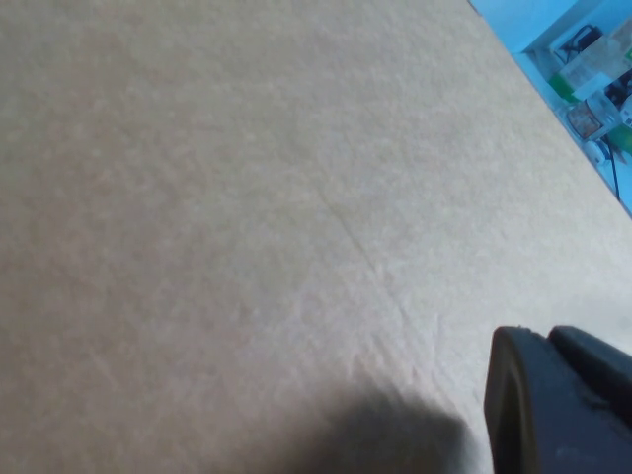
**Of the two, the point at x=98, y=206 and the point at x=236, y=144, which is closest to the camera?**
point at x=98, y=206

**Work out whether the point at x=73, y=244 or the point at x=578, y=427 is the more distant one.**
point at x=73, y=244

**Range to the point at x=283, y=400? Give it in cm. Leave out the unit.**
11.2

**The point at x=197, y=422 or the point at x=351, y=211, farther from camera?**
point at x=351, y=211

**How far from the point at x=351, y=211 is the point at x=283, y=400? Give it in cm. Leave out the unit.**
5.4

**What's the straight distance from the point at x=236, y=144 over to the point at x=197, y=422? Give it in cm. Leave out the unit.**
6.4

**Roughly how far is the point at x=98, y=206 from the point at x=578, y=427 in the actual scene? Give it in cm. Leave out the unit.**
8.6

